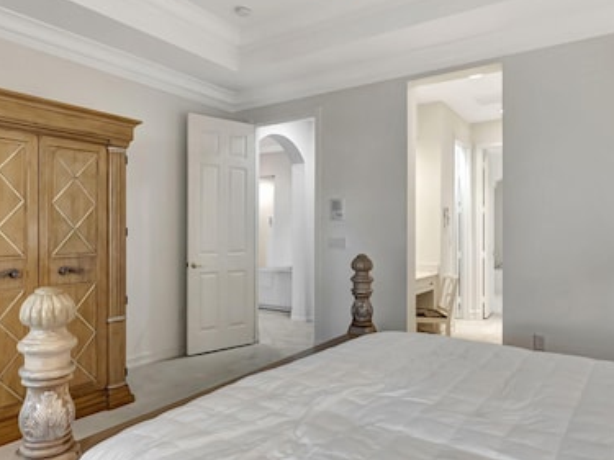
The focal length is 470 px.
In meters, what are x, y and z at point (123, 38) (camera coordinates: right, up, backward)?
(-1.40, 1.46, -3.47)

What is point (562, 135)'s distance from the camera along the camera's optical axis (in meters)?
3.35

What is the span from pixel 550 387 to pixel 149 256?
11.2 feet

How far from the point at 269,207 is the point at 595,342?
5162 millimetres

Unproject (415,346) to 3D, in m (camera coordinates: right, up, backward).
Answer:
(0.46, -0.50, -2.08)

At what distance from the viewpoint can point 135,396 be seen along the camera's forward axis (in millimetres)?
3339

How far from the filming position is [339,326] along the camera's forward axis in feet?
14.3

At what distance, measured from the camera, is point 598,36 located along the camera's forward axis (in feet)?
10.6

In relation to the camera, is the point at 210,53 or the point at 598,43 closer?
the point at 598,43

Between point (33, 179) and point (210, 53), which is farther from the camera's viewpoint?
point (210, 53)

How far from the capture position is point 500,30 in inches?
136

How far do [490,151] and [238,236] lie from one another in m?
4.45

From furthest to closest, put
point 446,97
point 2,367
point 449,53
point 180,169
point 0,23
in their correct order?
point 446,97, point 180,169, point 449,53, point 0,23, point 2,367

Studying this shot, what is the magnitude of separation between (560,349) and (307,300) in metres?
3.53

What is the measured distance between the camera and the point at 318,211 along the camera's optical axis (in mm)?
4480

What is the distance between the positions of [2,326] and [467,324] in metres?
5.04

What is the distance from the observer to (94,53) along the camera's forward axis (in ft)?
11.9

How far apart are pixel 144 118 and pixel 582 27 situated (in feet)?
11.3

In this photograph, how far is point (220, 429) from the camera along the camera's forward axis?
1189 millimetres

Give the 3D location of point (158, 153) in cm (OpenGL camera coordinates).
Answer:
(-138, 71, -424)

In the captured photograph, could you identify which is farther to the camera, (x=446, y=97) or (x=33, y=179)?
(x=446, y=97)

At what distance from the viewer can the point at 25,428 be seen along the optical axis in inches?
44.9

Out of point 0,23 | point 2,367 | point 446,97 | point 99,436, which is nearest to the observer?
point 99,436
